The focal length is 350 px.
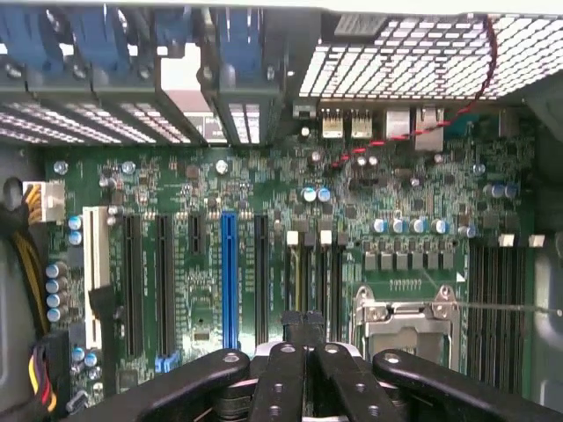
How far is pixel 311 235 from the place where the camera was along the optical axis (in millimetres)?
208

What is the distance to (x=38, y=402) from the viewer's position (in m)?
0.170

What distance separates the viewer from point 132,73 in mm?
111

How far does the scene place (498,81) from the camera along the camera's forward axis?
16.2 centimetres

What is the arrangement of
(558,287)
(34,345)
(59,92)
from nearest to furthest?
(59,92) → (34,345) → (558,287)

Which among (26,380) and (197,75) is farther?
(26,380)

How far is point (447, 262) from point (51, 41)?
23.1 centimetres

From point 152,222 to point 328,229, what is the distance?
0.368 feet

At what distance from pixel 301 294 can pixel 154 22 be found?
0.172m

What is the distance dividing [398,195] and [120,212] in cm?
17.8

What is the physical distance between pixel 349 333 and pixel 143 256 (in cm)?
14.3

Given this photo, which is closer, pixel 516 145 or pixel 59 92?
pixel 59 92

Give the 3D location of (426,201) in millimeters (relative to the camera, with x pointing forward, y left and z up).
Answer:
(230, -97, 9)

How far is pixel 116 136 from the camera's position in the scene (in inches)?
7.41

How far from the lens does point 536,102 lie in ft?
0.574

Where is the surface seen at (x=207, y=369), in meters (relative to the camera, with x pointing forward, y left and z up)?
(0.093, 0.020, -0.042)

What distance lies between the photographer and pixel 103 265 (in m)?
0.211

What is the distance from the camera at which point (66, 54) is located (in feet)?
0.348

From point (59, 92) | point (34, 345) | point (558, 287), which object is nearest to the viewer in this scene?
point (59, 92)

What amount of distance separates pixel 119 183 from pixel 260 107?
5.08 inches

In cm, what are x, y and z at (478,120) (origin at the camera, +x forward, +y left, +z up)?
(22.0, -12.7, 6.1)

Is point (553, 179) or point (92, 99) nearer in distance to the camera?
point (92, 99)

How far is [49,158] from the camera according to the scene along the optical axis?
21.6 centimetres
